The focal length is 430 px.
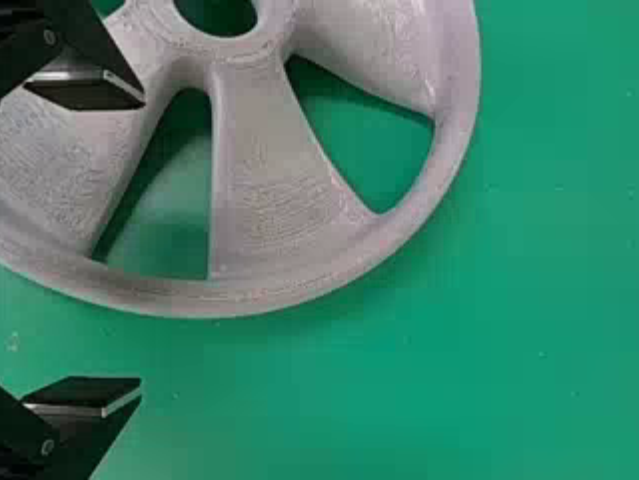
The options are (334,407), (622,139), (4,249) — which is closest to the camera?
(4,249)

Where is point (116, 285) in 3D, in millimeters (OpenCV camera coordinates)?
(-81, 18, 177)

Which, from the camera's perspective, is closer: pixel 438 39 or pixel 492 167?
pixel 438 39

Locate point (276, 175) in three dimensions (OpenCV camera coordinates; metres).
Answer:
(-0.022, -0.034, 0.225)

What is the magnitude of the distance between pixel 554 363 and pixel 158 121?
0.927ft

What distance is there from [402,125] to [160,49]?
139 mm

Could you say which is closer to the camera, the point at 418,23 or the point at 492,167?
the point at 418,23

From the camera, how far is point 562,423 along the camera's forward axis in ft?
0.89

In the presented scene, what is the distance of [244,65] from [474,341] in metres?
0.21

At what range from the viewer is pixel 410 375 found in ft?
0.81

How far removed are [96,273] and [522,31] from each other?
317 millimetres

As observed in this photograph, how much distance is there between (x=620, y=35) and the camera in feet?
1.10

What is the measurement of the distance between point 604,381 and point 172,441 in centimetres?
27.7

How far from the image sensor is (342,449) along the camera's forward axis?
0.23 m

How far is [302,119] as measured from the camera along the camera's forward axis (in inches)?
9.16

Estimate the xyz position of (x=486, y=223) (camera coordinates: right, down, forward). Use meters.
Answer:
(0.109, -0.011, 0.275)

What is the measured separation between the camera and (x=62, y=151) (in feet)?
0.66

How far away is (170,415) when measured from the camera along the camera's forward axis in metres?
0.21

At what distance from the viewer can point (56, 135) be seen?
0.20 m

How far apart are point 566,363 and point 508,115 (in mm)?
173

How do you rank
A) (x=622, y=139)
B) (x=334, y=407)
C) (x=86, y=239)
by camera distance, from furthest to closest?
(x=622, y=139) > (x=334, y=407) > (x=86, y=239)

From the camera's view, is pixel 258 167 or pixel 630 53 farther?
pixel 630 53

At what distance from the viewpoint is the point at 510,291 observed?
27.4cm
